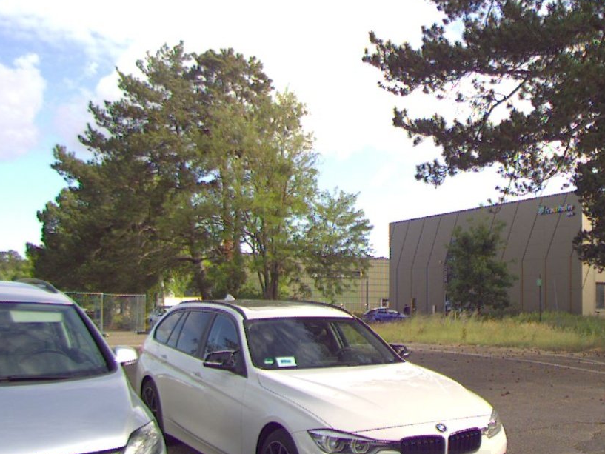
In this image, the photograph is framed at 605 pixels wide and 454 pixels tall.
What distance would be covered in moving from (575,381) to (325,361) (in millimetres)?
7223

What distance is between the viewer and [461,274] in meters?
46.1

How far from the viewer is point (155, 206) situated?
162 feet

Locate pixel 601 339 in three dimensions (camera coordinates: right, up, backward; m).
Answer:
(7.93, -2.85, -18.41)

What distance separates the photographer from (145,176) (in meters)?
53.4

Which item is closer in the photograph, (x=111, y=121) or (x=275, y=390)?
(x=275, y=390)

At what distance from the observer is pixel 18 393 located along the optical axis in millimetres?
4332

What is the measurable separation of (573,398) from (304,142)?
3417 cm

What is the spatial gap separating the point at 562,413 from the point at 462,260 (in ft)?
124

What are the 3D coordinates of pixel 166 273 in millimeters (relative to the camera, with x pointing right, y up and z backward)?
(-10611, -3637, -59713)

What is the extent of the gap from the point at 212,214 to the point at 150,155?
10.2 meters

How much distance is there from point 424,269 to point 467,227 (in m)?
26.6

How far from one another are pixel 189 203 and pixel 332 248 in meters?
8.91

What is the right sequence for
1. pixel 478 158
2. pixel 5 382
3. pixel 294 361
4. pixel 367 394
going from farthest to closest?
pixel 478 158, pixel 294 361, pixel 367 394, pixel 5 382

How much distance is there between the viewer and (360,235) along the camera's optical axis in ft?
149

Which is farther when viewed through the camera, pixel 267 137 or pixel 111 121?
pixel 111 121

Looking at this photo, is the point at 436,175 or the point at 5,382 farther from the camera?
the point at 436,175

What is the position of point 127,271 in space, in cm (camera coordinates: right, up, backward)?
(-1045, -265, -4597)

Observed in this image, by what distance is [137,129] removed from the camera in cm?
4869

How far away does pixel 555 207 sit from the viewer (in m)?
56.9

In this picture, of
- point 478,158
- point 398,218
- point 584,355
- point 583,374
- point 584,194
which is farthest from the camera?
point 398,218

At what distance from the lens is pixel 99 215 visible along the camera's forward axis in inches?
1772

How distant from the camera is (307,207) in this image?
44.9 metres
